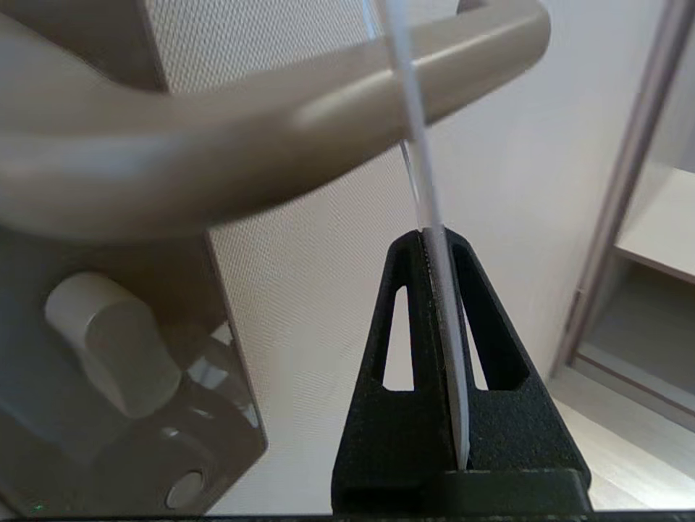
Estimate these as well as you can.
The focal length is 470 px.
Prompt: Depth reading at the spot at [638, 251]? Use centimetres. Use a full sentence.
Response: The distance between the lens and the spot at [638, 251] is 89.4cm.

Prompt: Find the depth of the spot at [579, 127]. Use centimetres. Use a full sentence.
Response: Along the camera's viewing axis, the spot at [579, 127] is 55.6cm out.

Prompt: The spot at [569, 371] and the spot at [639, 436]: which of them is farther from the lens? Use a full sentence.
Response: Between the spot at [639, 436] and the spot at [569, 371], the one that lies farther from the camera is the spot at [569, 371].

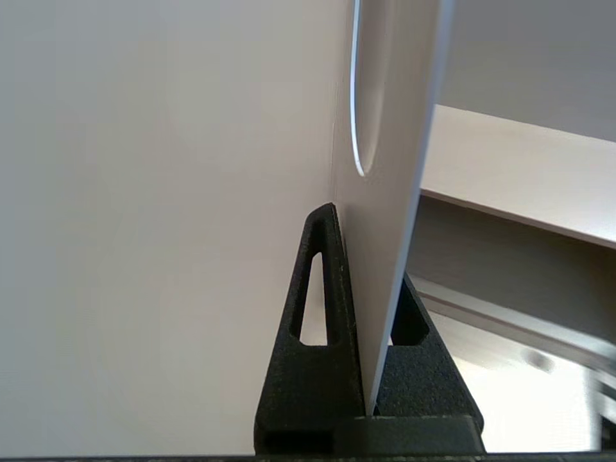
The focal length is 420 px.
Prompt: Depth reading at the spot at [530, 394]? Use centimetres. Use a full sentence.
Response: The distance between the lens and the spot at [530, 394] is 97.1cm.

Prompt: Find the depth of the spot at [424, 256]. Use centimetres. Use a full sentence.
Response: Along the camera's viewing axis, the spot at [424, 256] is 115.4cm out.

Prompt: The spot at [584, 152] and the spot at [471, 197]: which of them is farther from the lens? Use a full sentence.
Response: Between the spot at [471, 197] and the spot at [584, 152], the one that lies farther from the camera is the spot at [584, 152].

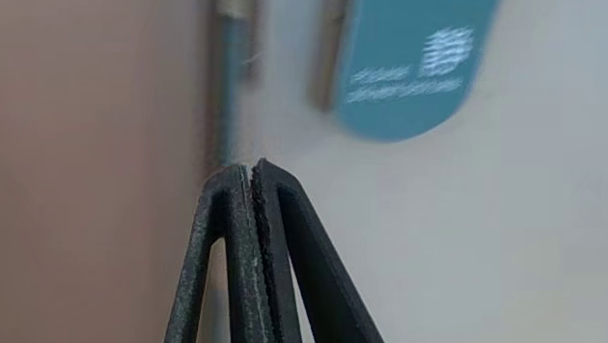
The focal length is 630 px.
Prompt: Depth reading at the spot at [581, 260]? Use centimetres. Use a full sentence.
Response: The distance between the lens and the spot at [581, 260] is 71.3cm.

Prompt: Find the depth of the sign at [415, 41]. Use centimetres. Use a full sentence.
Response: Along the camera's viewing axis, the sign at [415, 41] is 36.1cm out.

Prompt: The spot at [452, 21] and the spot at [478, 252]: which of them is farther from the lens? Use a full sentence.
Response: Between the spot at [478, 252] and the spot at [452, 21], the one that lies farther from the camera is the spot at [478, 252].

